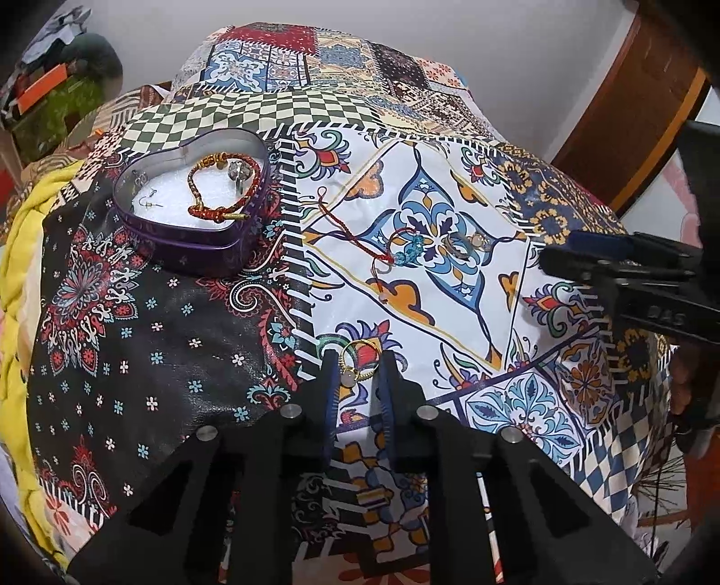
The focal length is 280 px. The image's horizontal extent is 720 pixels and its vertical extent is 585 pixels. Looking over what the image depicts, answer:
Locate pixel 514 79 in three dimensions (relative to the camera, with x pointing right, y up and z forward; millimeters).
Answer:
(969, 1329, 1163)

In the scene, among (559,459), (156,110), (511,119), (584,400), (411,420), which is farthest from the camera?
(511,119)

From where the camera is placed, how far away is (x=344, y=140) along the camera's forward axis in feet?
0.602

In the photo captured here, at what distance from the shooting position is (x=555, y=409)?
120 mm

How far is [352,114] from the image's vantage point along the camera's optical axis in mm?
210

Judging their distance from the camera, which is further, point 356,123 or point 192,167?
point 356,123

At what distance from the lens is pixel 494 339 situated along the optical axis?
0.489 ft

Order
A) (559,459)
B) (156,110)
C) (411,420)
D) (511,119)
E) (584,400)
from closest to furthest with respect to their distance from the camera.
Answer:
1. (411,420)
2. (559,459)
3. (584,400)
4. (156,110)
5. (511,119)

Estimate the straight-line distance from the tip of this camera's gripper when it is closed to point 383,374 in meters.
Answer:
0.028

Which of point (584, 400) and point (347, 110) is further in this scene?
point (347, 110)

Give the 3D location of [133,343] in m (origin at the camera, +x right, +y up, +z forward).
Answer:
(-0.104, -0.024, 0.093)

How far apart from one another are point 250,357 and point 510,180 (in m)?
0.273

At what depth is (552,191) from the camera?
222mm

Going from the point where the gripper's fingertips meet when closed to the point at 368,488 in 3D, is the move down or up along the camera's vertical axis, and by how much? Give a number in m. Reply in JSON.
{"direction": "down", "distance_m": 0.042}

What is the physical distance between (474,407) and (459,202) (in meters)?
0.154

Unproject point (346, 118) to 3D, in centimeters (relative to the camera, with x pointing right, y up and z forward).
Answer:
(-1.3, 14.6, 20.2)

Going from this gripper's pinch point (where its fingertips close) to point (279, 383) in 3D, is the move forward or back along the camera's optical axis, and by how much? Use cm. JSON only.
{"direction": "back", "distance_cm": 2.2}

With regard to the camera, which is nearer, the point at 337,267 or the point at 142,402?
the point at 142,402

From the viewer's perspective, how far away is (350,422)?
0.106 metres

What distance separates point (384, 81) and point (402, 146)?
453 mm

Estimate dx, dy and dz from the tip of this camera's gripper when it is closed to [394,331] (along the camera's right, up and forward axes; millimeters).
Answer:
(17, 14, 7)

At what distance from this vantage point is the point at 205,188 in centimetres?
12.8

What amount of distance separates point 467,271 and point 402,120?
0.544 ft

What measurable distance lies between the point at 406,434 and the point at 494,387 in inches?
3.26

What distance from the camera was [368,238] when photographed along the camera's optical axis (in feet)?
0.546

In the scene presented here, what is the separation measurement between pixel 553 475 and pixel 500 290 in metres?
0.144

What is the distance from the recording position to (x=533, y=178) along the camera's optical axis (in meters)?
0.233
